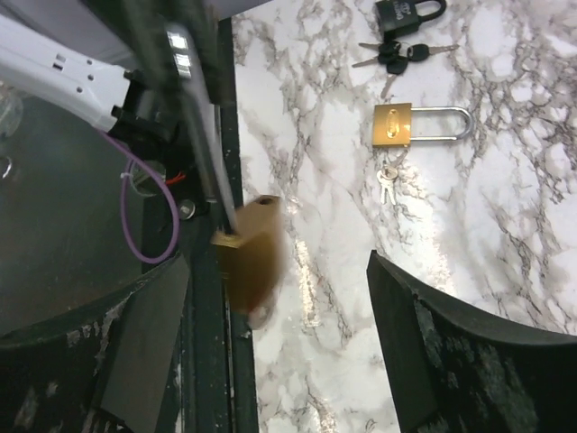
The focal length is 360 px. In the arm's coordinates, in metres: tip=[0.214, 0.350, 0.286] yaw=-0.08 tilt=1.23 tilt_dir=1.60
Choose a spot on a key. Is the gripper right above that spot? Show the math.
Key: at (417, 53)
Spot straight below the gripper: (276, 265)
Offset right in the picture ~ 0.105 m
Offset up in the picture ~ 0.324 m
Picture right, in the arm's axes = (cos(yaw), sin(yaw)) = (cos(-0.08), sin(-0.08)) = (0.997, -0.080)
Picture up, in the arm's axes = (-sin(yaw), cos(yaw)) = (0.080, 0.997)
Move = offset right * picture right + offset up * picture up = 0.105 * (0.997, -0.080) + 0.324 * (0.080, 0.997) = (0.131, 0.315) m
New position = tip + move = (0.214, 0.350) + (0.131, 0.315) = (0.345, 0.665) m
Length of the move = sqrt(0.131**2 + 0.315**2) = 0.341 m
Lined up (within 0.02 m)? 0.341 >= 0.02, so no
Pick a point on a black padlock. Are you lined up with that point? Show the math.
Black padlock: at (399, 20)
Spot straight below the gripper: (276, 265)
Offset right in the picture ~ 0.088 m
Offset up in the picture ~ 0.367 m
Picture right, in the arm's axes = (cos(yaw), sin(yaw)) = (cos(-0.08), sin(-0.08)) = (0.997, -0.080)
Picture up, in the arm's axes = (-sin(yaw), cos(yaw)) = (0.080, 0.997)
Move = offset right * picture right + offset up * picture up = 0.088 * (0.997, -0.080) + 0.367 * (0.080, 0.997) = (0.117, 0.359) m
New position = tip + move = (0.214, 0.350) + (0.117, 0.359) = (0.331, 0.709) m
Length of the move = sqrt(0.117**2 + 0.359**2) = 0.378 m
Lined up (within 0.02 m)? 0.378 >= 0.02, so no
